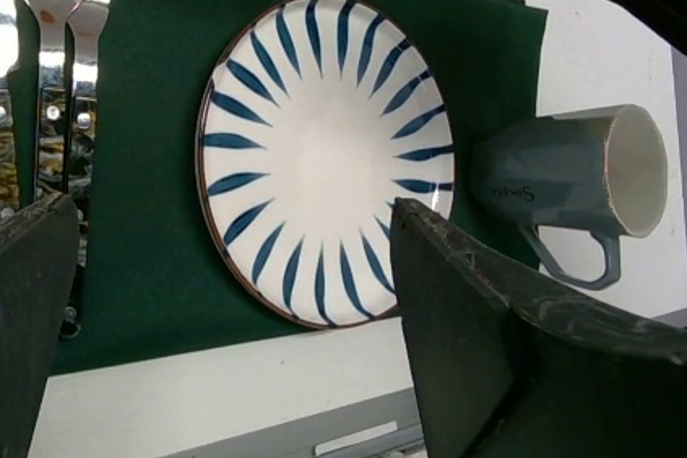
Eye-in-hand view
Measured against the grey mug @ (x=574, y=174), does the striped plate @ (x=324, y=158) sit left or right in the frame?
left

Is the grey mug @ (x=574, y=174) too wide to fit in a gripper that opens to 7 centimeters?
yes

